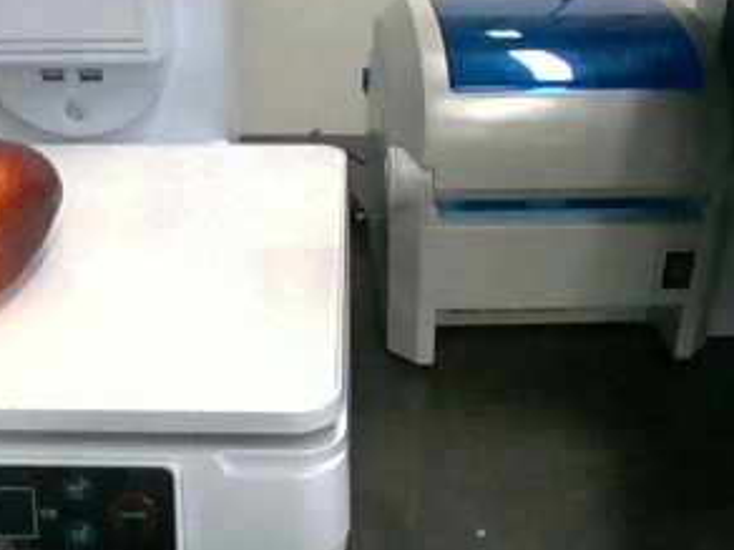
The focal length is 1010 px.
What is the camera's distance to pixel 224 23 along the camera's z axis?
664 mm

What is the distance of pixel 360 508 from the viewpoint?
44.0 centimetres

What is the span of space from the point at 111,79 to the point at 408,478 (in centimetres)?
33.5

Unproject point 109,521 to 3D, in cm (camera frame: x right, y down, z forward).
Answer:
(-9.3, 8.9, 35.6)

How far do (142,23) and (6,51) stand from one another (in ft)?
0.28

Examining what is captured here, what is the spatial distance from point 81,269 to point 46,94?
0.24m

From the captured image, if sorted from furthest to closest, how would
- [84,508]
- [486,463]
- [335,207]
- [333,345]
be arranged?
[335,207], [486,463], [333,345], [84,508]

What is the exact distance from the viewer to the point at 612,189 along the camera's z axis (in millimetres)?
511

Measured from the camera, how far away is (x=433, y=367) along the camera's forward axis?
0.55 metres

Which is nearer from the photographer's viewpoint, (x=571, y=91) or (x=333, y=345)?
(x=333, y=345)

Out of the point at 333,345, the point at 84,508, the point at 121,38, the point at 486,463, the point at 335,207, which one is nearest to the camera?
the point at 84,508

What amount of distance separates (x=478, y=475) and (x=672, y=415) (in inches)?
4.49

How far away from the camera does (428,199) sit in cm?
50.4

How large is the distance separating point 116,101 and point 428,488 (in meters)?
0.34

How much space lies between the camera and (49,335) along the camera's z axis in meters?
0.39

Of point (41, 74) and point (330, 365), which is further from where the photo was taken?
point (41, 74)

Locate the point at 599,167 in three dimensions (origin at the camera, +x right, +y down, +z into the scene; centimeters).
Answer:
(11.2, -5.2, 50.4)

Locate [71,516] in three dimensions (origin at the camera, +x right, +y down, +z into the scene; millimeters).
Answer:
(-106, 87, 355)

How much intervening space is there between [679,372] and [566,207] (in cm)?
11.5

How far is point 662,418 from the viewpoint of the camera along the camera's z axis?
510 millimetres

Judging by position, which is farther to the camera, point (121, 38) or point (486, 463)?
point (121, 38)

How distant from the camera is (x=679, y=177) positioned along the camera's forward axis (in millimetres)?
509

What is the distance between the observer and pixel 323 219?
19.90 inches
